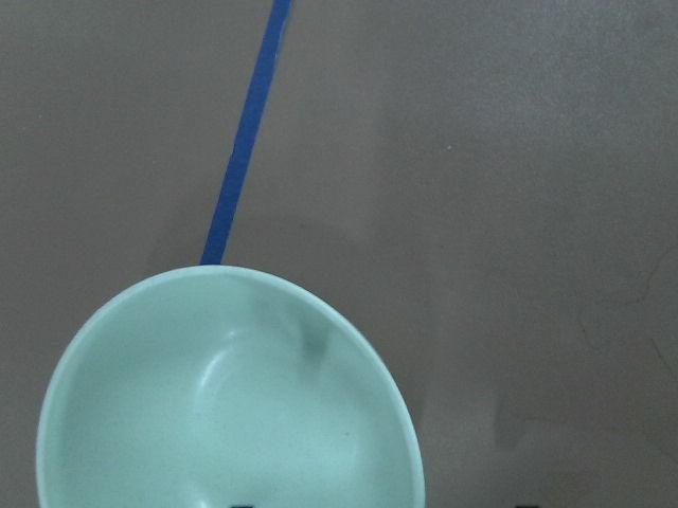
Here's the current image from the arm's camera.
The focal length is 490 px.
Operator: the camera and pixel <91, 106> less than 8 in apart? (yes/no)
Robot: no
Operator: Which one is closer to the lens, pixel <543, 46> or pixel <16, 31>, in this image?
Robot: pixel <543, 46>
Operator: what is distance of pixel <251, 364> to the camera
[inches]
Robot: about 8 in
Operator: Give me the range from the camera to pixel <452, 431>. [inches]
Robot: about 8 in
Operator: Looking at this photo, what's the depth of pixel <376, 472>? [inches]
Robot: about 8 in
Operator: What is the depth value of pixel <663, 33>? [inches]
Robot: about 7 in
